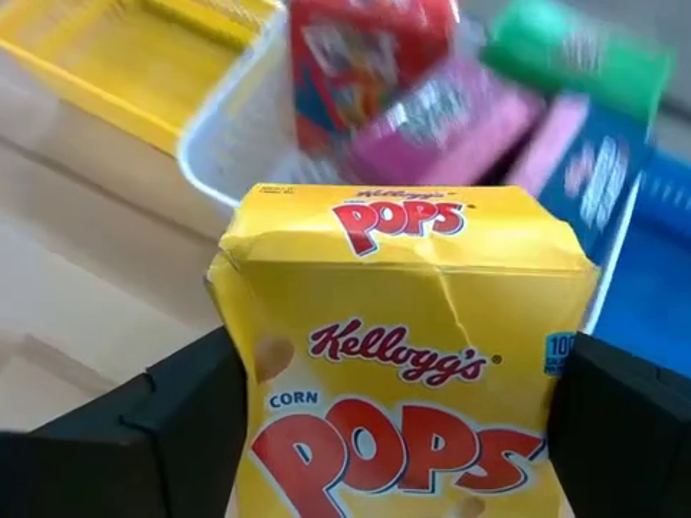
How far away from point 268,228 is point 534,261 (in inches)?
1.82

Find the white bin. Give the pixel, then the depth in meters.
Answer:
[233, 137], 0.251 meters

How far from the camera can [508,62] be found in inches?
7.09

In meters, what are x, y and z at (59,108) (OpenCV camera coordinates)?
(-0.194, -0.102, 0.317)

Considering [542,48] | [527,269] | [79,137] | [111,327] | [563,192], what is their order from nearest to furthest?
[527,269], [563,192], [542,48], [111,327], [79,137]

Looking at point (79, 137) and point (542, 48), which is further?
point (79, 137)

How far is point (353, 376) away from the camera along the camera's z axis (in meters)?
0.085

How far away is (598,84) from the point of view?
17.5 cm

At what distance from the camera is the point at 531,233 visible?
0.265 ft

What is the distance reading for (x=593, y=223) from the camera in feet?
0.495

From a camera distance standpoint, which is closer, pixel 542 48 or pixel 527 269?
pixel 527 269

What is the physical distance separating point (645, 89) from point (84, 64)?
0.340 metres

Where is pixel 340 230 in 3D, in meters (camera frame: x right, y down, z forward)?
(-0.001, -0.005, 0.082)

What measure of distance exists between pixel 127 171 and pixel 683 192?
33.7 cm

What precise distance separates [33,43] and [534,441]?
14.12 inches

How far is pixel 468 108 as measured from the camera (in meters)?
0.164

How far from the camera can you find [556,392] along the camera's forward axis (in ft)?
0.280

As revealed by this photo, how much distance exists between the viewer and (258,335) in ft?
0.278
